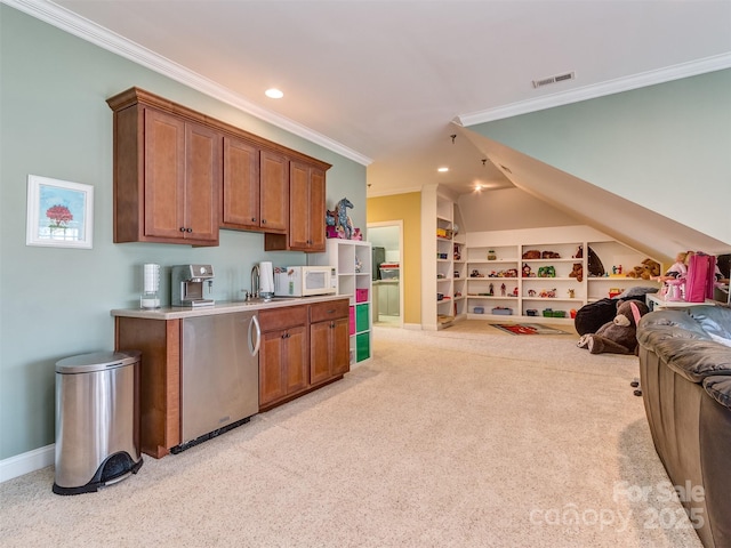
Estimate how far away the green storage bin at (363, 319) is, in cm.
456.8
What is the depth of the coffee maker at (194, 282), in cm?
268.4
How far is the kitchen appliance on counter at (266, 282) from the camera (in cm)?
341.0
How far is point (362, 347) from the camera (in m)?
4.520
